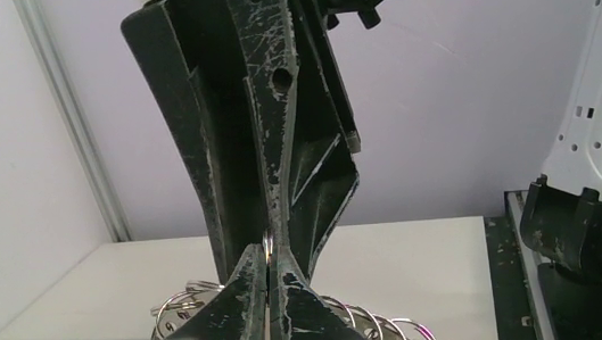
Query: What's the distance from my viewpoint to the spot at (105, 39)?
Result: About 0.84 m.
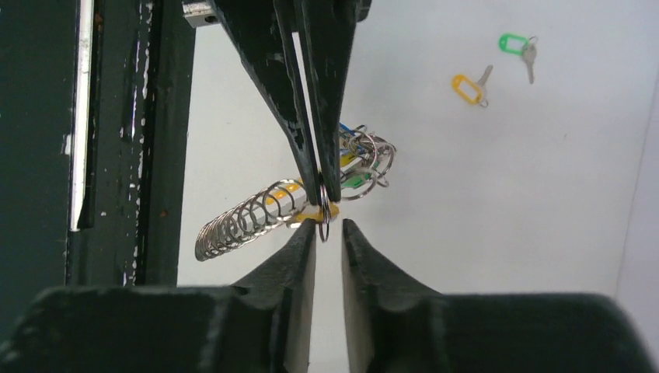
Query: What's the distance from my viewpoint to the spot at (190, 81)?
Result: About 0.35 m.
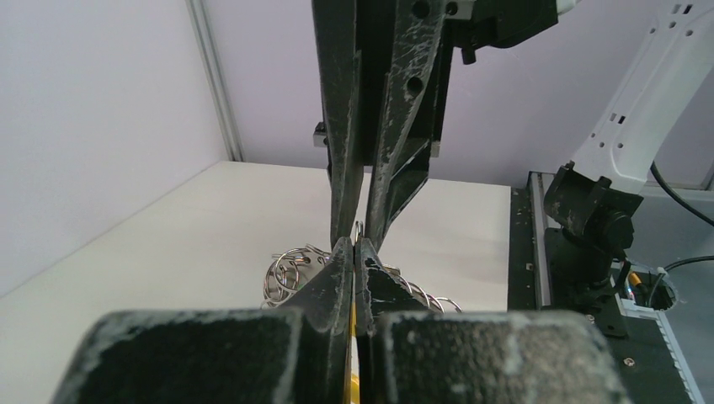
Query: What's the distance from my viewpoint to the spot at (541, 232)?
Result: About 0.56 m.
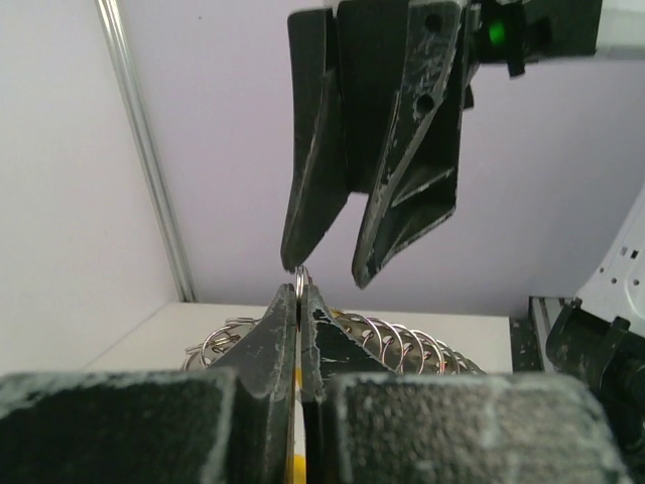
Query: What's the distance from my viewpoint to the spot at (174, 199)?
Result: About 0.94 m.
